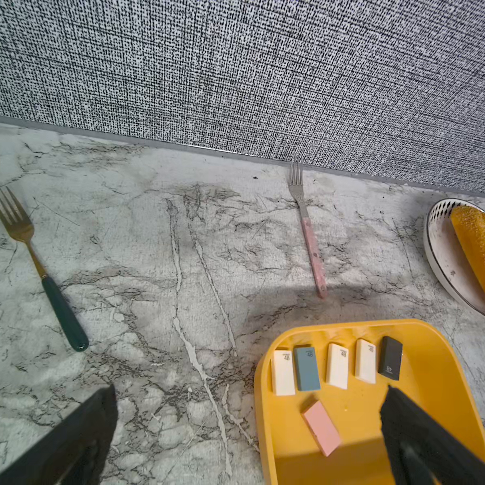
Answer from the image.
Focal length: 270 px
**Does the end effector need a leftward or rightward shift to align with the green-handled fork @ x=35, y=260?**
Pretty sure it's left.

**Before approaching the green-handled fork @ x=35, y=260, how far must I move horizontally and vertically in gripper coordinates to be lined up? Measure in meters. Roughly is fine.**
Move the gripper 0.22 m left and 0.05 m down.

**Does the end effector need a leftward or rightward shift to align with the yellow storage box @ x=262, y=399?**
Pretty sure it's right.

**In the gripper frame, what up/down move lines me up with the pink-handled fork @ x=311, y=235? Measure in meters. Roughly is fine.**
The up/down offset of the pink-handled fork @ x=311, y=235 from the tool axis, in gripper coordinates, is 0.08 m down.

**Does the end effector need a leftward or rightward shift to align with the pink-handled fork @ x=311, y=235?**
Pretty sure it's right.

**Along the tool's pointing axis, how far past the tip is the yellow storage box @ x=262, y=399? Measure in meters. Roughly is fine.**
About 0.10 m along the axis.

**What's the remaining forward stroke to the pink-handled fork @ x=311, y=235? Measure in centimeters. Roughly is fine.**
Estimated 30 cm.

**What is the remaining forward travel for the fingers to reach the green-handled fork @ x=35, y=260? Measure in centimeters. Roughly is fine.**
19 cm in the pointing direction.

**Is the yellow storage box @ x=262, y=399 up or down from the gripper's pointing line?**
In the gripper's own frame, the vertical direction toward the yellow storage box @ x=262, y=399 is down.

